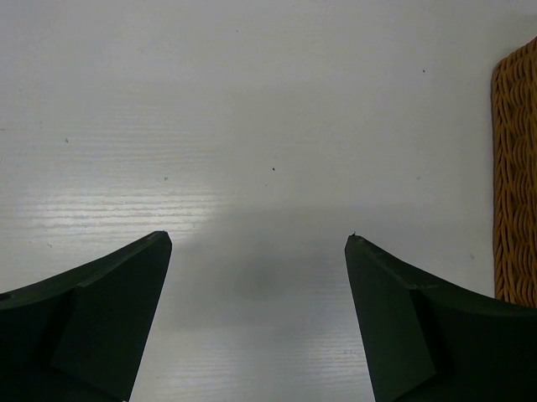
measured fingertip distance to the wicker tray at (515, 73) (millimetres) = 281
